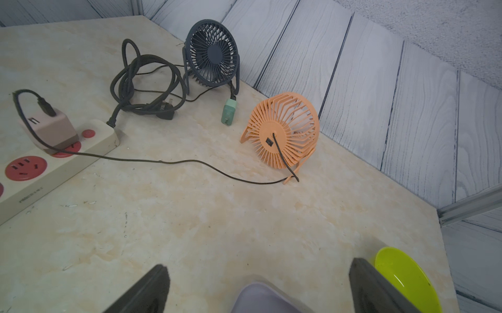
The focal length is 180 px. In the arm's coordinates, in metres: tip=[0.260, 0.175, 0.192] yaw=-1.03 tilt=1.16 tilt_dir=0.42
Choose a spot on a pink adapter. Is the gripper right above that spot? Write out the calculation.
Pink adapter: at (49, 127)
Where the gripper would land: (215, 297)
Error right in the picture ~ -0.236 m
Error up in the picture ~ 0.150 m
Picture right, in the arm's axes = (cos(yaw), sin(yaw)) = (cos(-1.03), sin(-1.03)) = (0.515, -0.857)
Picture up, in the arm's axes = (-sin(yaw), cos(yaw)) = (0.857, 0.515)
Move = error right * picture right + error up * picture up = -0.236 * (0.515, -0.857) + 0.150 * (0.857, 0.515) = (0.007, 0.280) m
Target = tip + move = (0.260, 0.175) + (0.007, 0.280) = (0.267, 0.455) m
Length of the move = sqrt(0.007**2 + 0.280**2) = 0.280 m
Lined up (within 0.02 m)? 0.280 >= 0.02, so no
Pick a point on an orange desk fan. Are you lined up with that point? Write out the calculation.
Orange desk fan: at (284, 130)
Where the gripper would land: (215, 297)
Error right in the picture ~ 0.084 m
Error up in the picture ~ 0.229 m
Picture right, in the arm's axes = (cos(yaw), sin(yaw)) = (cos(-1.03), sin(-1.03)) = (0.515, -0.857)
Picture up, in the arm's axes = (-sin(yaw), cos(yaw)) = (0.857, 0.515)
Move = error right * picture right + error up * picture up = 0.084 * (0.515, -0.857) + 0.229 * (0.857, 0.515) = (0.240, 0.046) m
Target = tip + move = (0.260, 0.175) + (0.240, 0.046) = (0.500, 0.221) m
Length of the move = sqrt(0.240**2 + 0.046**2) = 0.244 m
Lined up (within 0.02 m)? 0.244 >= 0.02, so no
